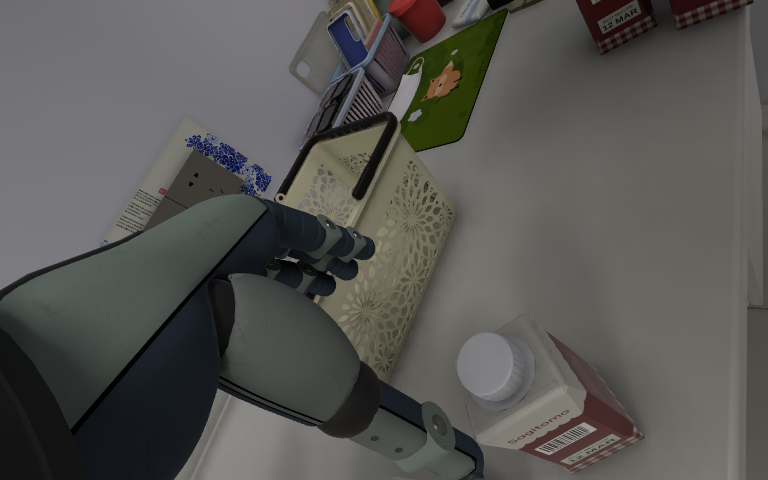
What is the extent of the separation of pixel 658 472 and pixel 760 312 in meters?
0.897

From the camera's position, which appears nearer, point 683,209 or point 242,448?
point 683,209

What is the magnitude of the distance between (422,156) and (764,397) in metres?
0.857

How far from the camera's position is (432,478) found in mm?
310

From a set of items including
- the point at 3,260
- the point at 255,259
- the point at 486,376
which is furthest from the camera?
the point at 3,260

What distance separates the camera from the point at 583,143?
36.8 cm

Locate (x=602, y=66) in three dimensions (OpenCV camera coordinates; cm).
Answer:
(23.0, -18.2, 39.9)

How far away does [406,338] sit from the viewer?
15.69 inches

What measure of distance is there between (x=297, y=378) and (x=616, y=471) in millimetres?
250

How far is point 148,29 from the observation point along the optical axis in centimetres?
55.3

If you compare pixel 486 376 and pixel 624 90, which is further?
pixel 624 90

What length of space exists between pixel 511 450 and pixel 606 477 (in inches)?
2.48

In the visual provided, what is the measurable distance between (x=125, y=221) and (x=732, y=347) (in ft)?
2.114

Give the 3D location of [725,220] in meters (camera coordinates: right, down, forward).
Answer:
(0.231, -0.013, 0.257)

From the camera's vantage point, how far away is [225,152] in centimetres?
61.7

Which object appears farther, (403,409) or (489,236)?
(489,236)

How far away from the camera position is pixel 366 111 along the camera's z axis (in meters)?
0.674

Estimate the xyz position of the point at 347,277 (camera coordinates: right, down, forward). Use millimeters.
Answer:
(-18, 18, 187)

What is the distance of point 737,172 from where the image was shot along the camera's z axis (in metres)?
0.266

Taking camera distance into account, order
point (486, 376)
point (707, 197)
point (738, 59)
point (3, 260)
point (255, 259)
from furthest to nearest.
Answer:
point (3, 260) → point (738, 59) → point (707, 197) → point (486, 376) → point (255, 259)

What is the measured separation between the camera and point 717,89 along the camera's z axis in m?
0.304

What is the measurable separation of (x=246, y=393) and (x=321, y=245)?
7.6 centimetres

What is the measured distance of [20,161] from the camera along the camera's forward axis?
1.501 feet
